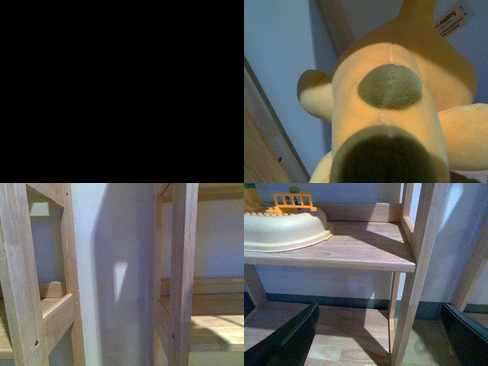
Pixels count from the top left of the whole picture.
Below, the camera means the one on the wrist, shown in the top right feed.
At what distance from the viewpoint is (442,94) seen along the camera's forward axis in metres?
0.099

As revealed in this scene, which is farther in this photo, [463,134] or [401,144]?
[463,134]

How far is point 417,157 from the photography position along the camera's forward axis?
0.202 ft

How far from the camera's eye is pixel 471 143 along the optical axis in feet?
0.274

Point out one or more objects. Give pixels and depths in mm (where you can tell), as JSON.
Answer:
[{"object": "white label", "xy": [452, 19]}, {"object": "orange-yellow plush animal", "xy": [396, 126], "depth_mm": 65}]

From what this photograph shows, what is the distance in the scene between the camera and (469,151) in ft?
0.276

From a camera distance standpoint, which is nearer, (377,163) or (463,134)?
(377,163)

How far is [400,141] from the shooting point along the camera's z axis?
63mm

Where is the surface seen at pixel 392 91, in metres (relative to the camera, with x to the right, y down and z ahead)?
(0.011, -0.001, 0.066)

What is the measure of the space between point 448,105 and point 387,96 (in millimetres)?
59

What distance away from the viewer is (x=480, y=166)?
8.6cm

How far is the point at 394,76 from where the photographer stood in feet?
0.214

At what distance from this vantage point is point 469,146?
84 mm

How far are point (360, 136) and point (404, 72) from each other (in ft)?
0.111

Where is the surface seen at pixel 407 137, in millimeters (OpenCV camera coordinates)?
(18, 19, 64)
